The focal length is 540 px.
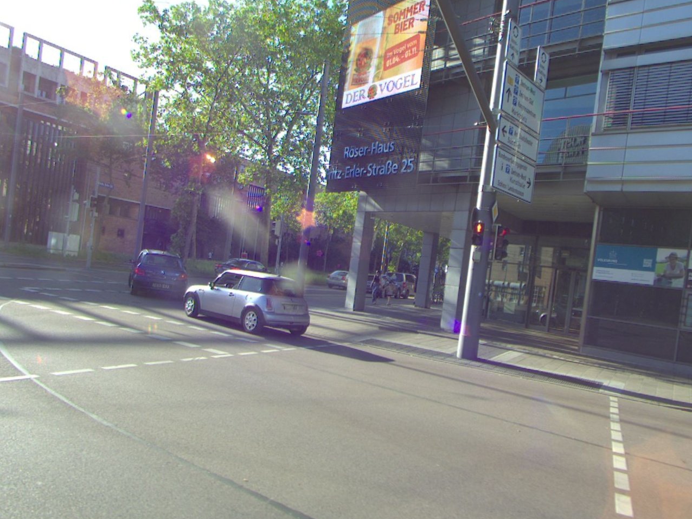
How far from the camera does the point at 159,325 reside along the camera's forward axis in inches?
460

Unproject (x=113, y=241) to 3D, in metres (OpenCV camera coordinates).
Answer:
(-26.91, -1.97, 62.77)

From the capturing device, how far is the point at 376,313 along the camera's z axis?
851 inches

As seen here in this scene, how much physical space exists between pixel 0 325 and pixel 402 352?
26.8 feet

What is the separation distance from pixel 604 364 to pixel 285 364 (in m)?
9.27

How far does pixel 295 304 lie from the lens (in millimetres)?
12722

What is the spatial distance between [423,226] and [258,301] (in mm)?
12841

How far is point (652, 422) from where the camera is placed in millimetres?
8046

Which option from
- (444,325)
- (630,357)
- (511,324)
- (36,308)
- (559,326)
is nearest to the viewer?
(36,308)

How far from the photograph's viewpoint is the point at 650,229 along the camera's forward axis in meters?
14.7

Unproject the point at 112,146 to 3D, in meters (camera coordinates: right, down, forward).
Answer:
(-17.04, -7.91, 39.92)

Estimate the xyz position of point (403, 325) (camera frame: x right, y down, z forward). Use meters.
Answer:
(1.97, 2.17, 18.00)

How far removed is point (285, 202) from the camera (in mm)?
64070

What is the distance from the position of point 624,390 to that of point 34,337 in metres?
11.0

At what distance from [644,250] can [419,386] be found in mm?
9708

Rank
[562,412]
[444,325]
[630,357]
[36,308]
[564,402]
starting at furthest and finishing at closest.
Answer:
[444,325], [630,357], [36,308], [564,402], [562,412]

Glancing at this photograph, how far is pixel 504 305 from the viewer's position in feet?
93.7

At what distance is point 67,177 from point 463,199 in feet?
171

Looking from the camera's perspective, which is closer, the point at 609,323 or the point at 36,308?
the point at 36,308

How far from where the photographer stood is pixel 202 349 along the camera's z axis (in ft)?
30.3

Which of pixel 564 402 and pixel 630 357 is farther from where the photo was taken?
pixel 630 357

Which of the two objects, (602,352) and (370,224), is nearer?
(602,352)

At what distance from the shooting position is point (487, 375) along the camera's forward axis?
10935 millimetres
